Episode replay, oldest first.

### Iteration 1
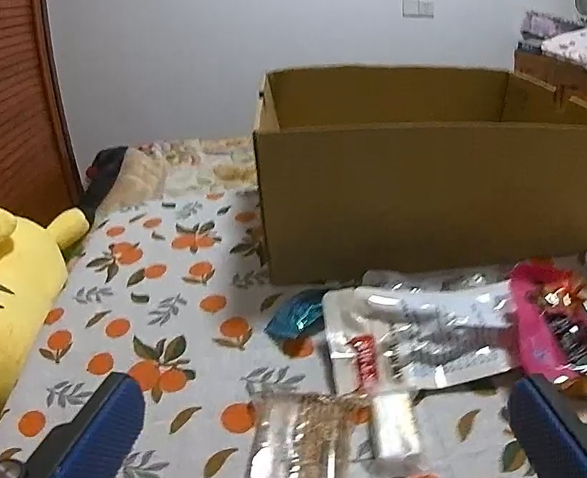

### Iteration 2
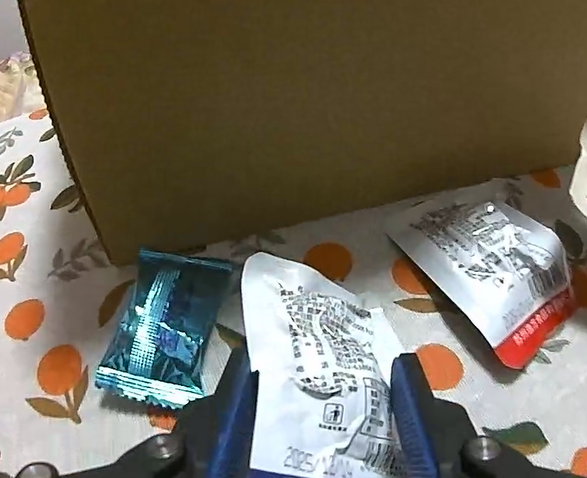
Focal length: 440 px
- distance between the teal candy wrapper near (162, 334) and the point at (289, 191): 7.6cm
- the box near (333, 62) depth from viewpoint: 13.7cm
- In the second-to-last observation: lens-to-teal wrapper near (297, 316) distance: 28.2cm
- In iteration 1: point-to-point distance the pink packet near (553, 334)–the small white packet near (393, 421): 11.1cm
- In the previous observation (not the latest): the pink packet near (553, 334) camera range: 22.3cm
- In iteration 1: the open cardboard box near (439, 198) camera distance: 29.8cm
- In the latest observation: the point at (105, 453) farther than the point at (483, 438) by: 4.9cm
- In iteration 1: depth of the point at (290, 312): 28.8cm
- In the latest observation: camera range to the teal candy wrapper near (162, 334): 13.9cm
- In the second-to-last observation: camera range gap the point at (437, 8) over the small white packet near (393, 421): 172.4cm
